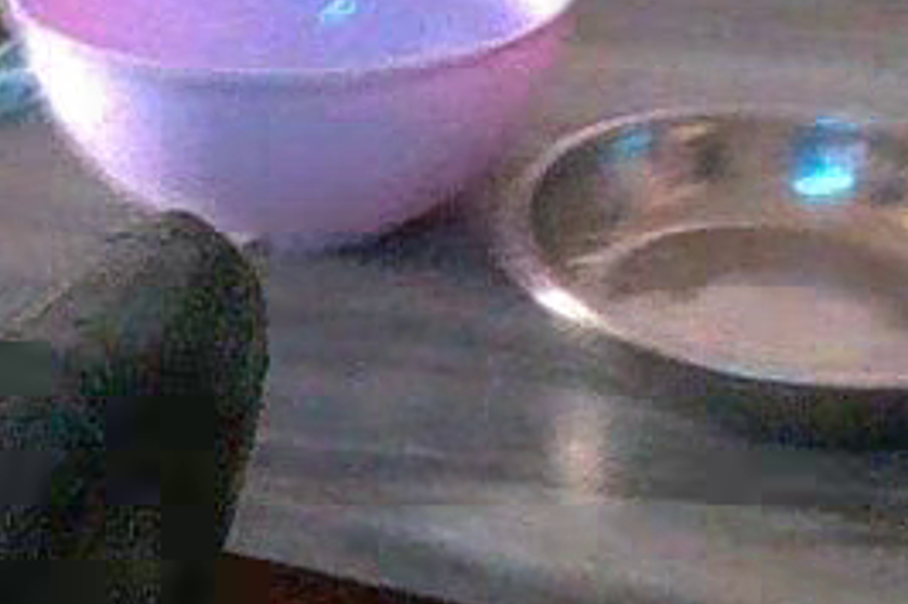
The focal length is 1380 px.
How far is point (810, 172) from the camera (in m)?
0.363
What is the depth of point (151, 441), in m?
0.077
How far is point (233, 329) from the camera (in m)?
0.093
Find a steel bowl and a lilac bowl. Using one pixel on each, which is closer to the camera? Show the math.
Steel bowl: at (844, 281), depth: about 32.9 cm
Lilac bowl: at (373, 25), depth: about 40.8 cm
Compare the depths: 32.9 < 40.8
Closer to the camera: steel bowl
